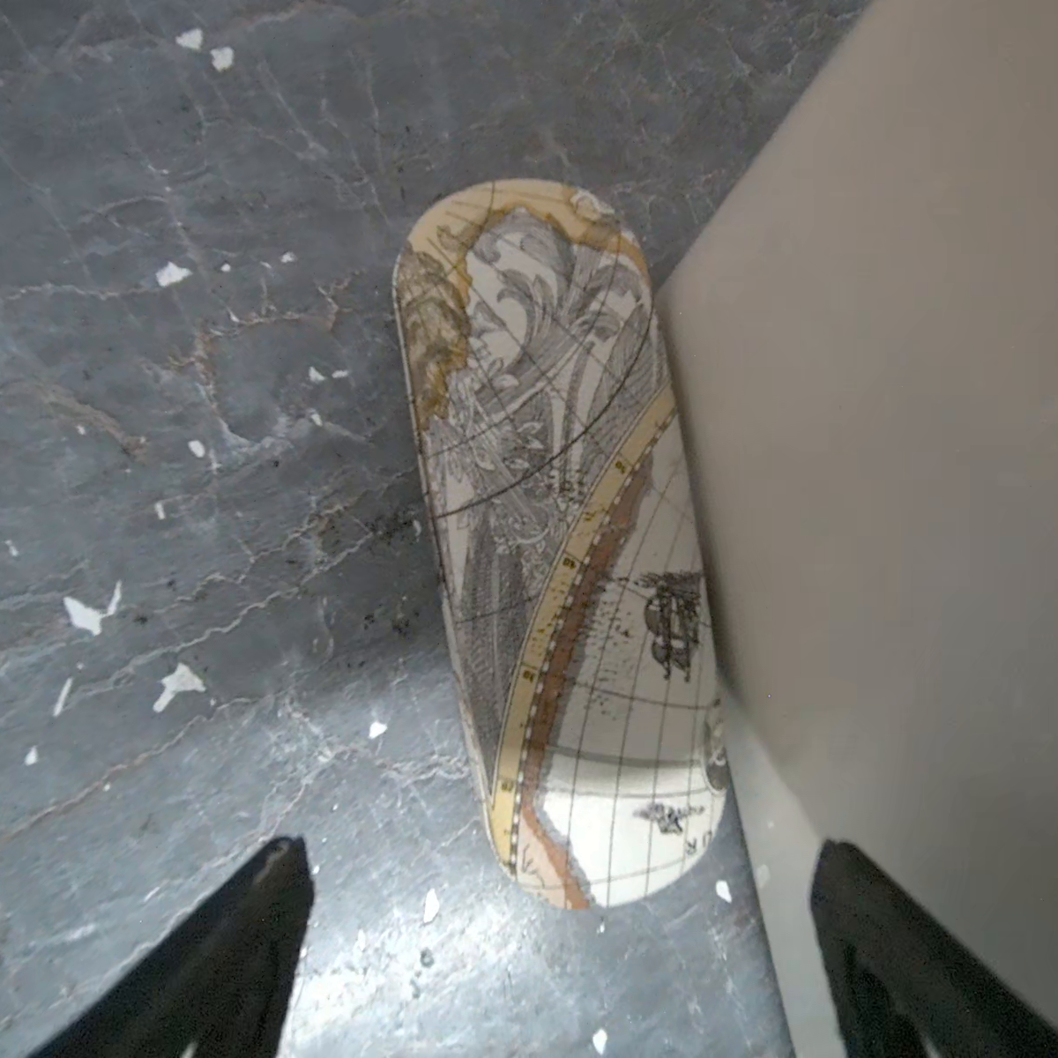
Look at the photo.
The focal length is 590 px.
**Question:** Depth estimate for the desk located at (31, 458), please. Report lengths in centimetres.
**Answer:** approximately 13.2 centimetres

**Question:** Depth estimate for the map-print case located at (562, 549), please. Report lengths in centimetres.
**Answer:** approximately 12.9 centimetres

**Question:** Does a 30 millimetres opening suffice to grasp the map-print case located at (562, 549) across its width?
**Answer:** no

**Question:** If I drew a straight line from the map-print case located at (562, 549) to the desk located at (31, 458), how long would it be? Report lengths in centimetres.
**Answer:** approximately 12.0 centimetres

